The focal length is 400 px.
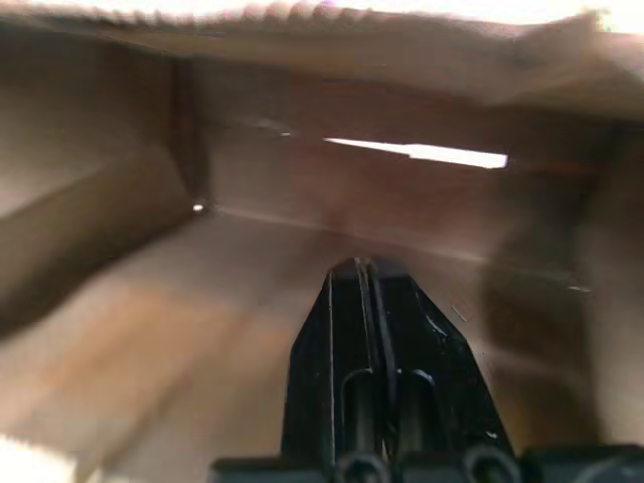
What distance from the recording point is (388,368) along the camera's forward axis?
64 mm

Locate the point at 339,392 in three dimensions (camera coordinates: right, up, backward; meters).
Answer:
(0.004, -0.023, -0.061)

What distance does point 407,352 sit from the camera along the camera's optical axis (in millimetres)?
65

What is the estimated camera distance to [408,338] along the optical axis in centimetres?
6.8

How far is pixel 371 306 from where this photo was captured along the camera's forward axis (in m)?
0.076

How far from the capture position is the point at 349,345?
68 millimetres

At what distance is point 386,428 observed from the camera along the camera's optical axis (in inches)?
2.45

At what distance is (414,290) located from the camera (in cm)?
7.9

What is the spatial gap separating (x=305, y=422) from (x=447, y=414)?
2.1 cm

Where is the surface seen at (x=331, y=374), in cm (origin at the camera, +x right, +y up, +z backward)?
(0.2, -2.1, -6.4)

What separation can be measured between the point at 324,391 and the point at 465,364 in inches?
0.95

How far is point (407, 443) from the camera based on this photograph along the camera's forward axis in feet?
0.203

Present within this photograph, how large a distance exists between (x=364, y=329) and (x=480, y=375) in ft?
0.067

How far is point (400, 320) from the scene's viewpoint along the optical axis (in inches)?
2.82

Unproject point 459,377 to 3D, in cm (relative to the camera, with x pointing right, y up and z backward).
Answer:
(2.3, -2.2, -6.4)
